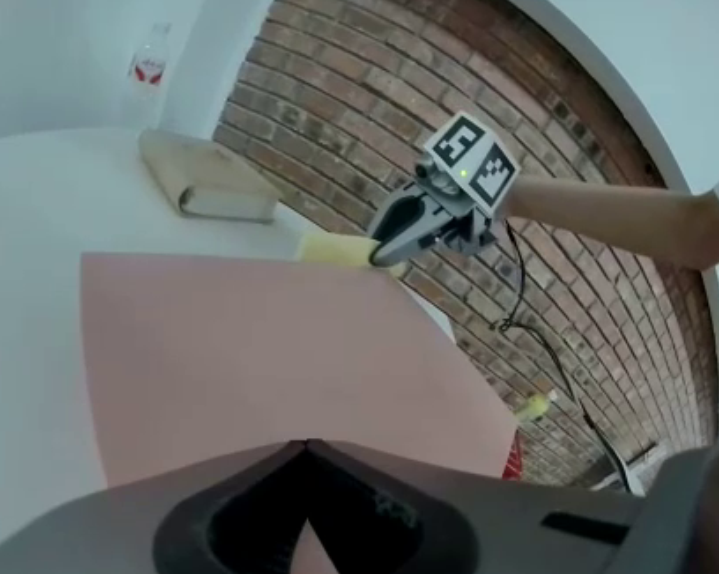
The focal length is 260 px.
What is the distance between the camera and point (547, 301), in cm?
76.6cm
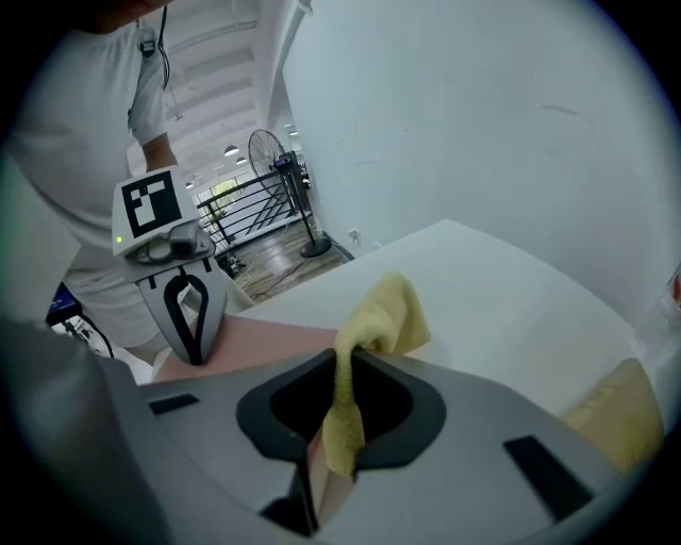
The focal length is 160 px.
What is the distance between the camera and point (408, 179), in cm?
57.1cm
